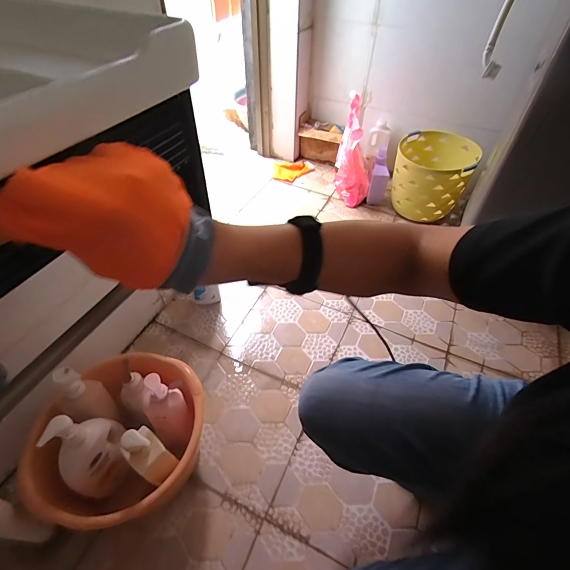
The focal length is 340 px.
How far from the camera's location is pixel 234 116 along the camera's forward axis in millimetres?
2398

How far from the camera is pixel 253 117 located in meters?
1.702

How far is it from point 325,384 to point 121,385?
480mm

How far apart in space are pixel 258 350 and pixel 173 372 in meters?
0.308

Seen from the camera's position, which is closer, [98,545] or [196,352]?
[98,545]

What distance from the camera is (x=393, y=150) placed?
1565 millimetres

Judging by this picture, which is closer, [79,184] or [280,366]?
[79,184]

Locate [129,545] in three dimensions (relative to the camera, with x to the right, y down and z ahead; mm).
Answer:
(-316, 529, 696)

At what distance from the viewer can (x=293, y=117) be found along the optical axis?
1.609m

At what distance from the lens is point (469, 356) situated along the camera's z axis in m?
1.032

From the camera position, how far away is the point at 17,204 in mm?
208

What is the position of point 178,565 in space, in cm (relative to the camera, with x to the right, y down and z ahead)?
(-21.2, 56.1, 68.4)

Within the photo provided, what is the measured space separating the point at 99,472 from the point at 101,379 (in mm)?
180

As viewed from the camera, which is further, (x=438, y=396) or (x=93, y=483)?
(x=93, y=483)

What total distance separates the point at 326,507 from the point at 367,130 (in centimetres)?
146.6

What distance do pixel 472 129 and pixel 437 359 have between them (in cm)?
98.6

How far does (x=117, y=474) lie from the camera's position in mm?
747

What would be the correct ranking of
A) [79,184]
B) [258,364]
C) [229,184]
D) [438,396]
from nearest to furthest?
[79,184]
[438,396]
[258,364]
[229,184]

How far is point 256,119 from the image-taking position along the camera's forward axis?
1.693 meters

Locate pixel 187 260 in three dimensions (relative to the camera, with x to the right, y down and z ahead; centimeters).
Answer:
(-8.2, -2.1, 28.6)

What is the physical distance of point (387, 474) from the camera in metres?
0.534

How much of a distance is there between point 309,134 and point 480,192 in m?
0.803

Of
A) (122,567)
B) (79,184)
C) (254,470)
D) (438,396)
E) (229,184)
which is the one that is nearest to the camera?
(79,184)
